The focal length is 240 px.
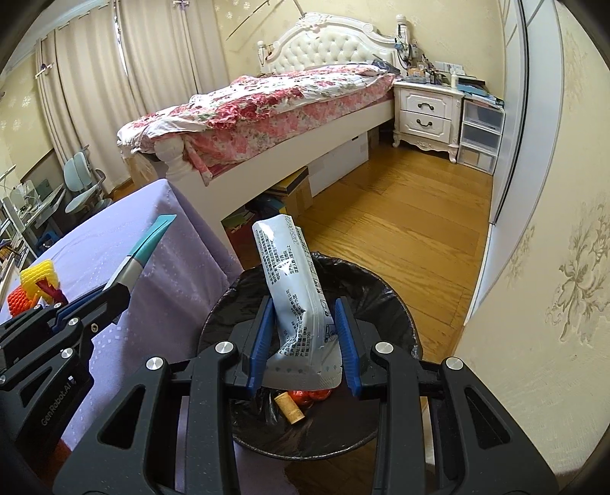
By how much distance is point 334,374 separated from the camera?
0.10 metres

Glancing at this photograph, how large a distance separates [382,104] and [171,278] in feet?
5.59

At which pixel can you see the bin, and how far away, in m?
(385,305), 0.278 m

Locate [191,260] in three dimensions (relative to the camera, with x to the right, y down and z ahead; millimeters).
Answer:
(-183, 23, 344)

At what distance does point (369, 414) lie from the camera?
19.9 centimetres

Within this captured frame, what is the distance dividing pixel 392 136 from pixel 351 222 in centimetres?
117.1

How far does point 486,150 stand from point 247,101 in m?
1.61

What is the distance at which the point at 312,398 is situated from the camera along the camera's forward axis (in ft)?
0.94

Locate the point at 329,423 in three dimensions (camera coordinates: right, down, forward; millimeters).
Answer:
(29, 216, 226)

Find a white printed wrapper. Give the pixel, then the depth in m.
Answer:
(292,282), 0.111 m

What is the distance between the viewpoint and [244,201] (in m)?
0.90

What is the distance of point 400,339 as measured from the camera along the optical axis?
0.789 feet

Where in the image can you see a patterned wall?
(553, 267)

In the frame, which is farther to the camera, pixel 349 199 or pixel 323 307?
pixel 349 199

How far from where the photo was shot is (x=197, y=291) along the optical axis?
0.33m

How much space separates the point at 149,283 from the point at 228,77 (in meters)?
3.52

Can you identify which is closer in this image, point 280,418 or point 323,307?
point 323,307

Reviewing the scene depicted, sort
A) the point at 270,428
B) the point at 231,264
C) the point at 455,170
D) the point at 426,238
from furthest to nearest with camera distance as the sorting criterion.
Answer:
the point at 455,170 → the point at 426,238 → the point at 231,264 → the point at 270,428

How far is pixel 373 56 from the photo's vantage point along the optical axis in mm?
1523

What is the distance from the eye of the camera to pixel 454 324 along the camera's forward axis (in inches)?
26.20
